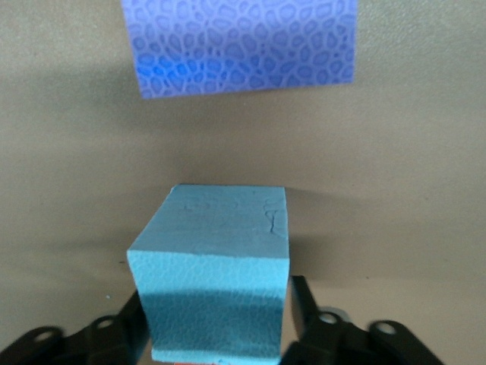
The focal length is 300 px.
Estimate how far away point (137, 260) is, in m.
0.109
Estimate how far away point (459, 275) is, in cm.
16.4
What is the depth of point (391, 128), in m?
0.135
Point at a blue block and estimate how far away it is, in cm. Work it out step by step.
Pixel: (208, 260)
Endpoints: (132, 273), (287, 276)
Size in the image = √((287 - 132)² + (276 - 273)²) = 155 px
True size ≈ 5.9 cm
Distance from the camera = focal length · true size / size in the image = 300 · 5.9 / 155 = 11.4 cm
